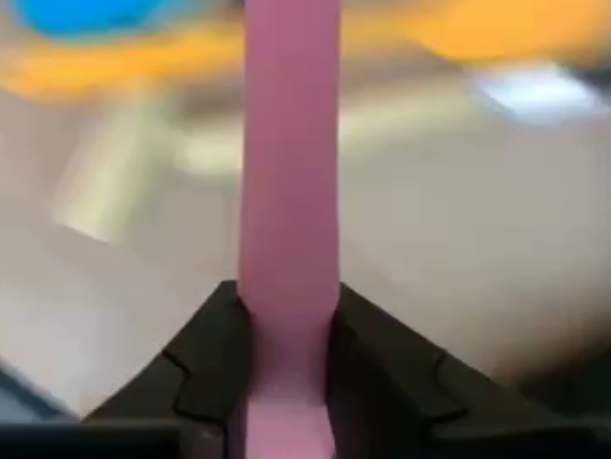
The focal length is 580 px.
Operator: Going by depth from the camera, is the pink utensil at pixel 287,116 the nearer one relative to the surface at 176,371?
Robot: no
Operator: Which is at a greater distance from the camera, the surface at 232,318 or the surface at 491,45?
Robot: the surface at 491,45
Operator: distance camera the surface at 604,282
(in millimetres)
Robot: about 269 millimeters
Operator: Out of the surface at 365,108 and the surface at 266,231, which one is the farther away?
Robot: the surface at 365,108
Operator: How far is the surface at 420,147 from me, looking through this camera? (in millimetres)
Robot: about 230 millimeters
